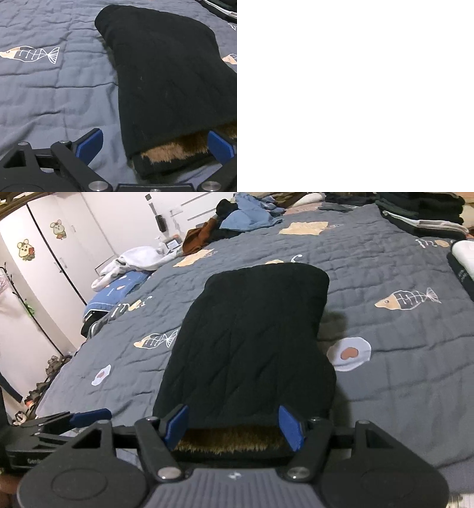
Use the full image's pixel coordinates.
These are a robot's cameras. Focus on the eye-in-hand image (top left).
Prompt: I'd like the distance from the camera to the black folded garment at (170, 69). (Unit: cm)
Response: 25.0 centimetres

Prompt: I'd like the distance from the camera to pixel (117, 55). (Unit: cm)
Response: 29.2 centimetres

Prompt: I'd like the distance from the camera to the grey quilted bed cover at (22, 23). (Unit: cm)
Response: 44.5 centimetres

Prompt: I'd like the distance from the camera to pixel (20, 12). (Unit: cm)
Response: 50.1 centimetres

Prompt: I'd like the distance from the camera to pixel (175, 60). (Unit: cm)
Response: 26.2 centimetres

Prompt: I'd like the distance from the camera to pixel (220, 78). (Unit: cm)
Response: 25.8 centimetres

